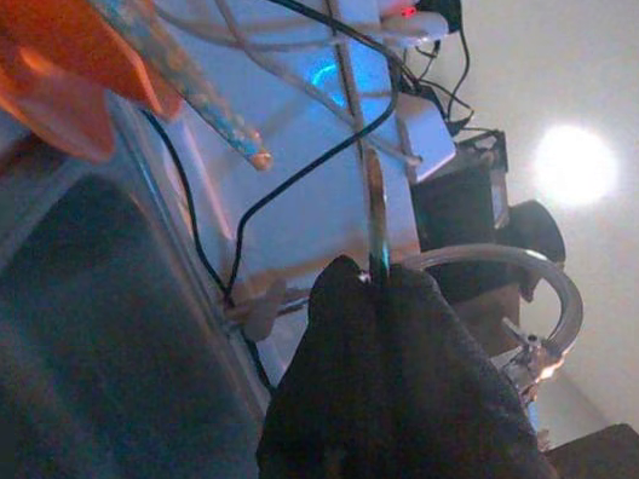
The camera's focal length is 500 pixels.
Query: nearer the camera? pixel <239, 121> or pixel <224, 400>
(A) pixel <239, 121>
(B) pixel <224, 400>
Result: (A)
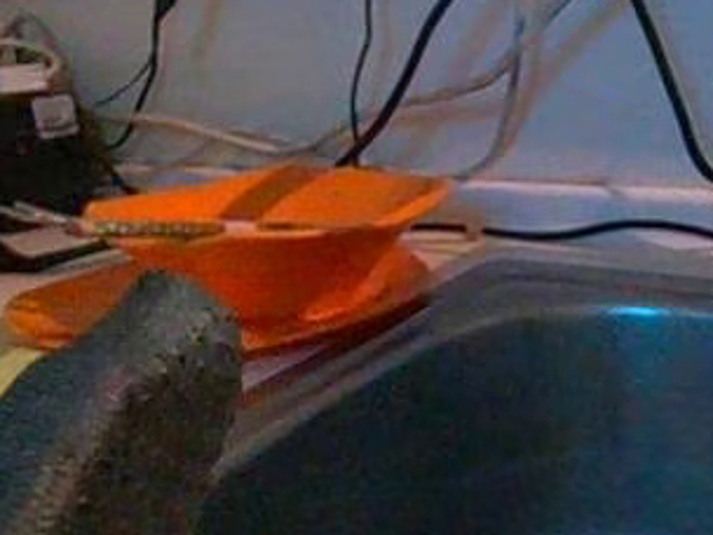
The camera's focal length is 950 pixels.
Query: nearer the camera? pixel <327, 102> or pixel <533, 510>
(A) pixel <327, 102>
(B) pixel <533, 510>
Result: (B)
